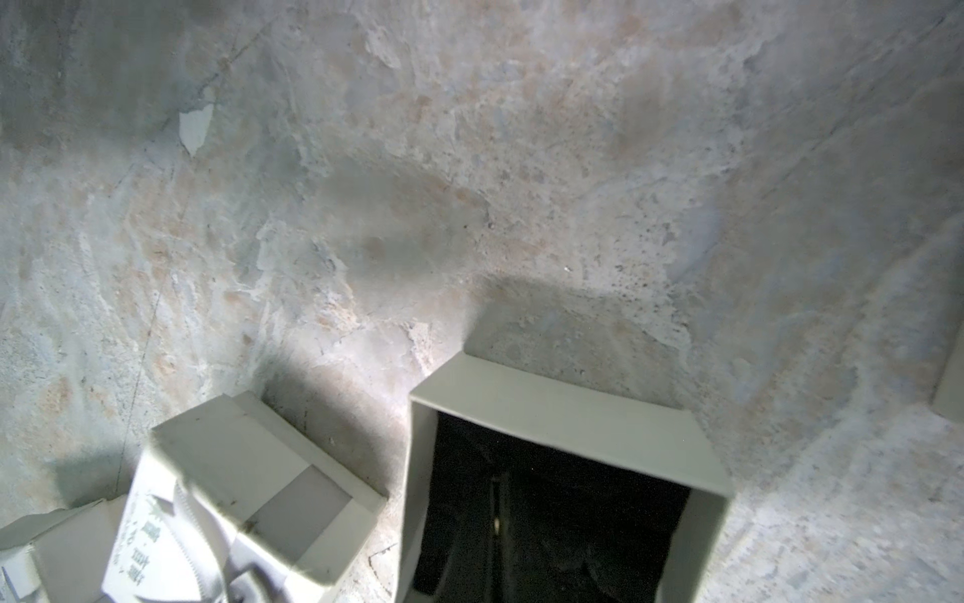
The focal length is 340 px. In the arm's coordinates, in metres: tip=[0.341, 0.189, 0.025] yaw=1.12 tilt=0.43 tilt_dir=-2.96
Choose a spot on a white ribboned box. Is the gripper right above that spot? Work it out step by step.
White ribboned box: pixel (282, 509)
Going straight down, the gripper lands at: (509, 448)
Gap right in the image ≈ -0.067 m
Gap up in the image ≈ -0.013 m
Image right, in the arm's axes = (cos(yaw), sin(yaw)) = (cos(1.12), sin(1.12)) = (0.436, 0.900)
Image up, in the arm's axes = (-sin(yaw), cos(yaw)) = (-0.900, 0.436)
Move = gap right * image right + gap up * image up = -0.067 * (0.436, 0.900) + (-0.013) * (-0.900, 0.436) = (-0.018, -0.066) m
Target = tip + move = (0.341, 0.189) + (-0.018, -0.066) = (0.323, 0.123) m
Length of the move = sqrt((-0.018)^2 + (-0.066)^2) = 0.068 m
Lined up (within 0.02 m)? 0.068 >= 0.02, so no
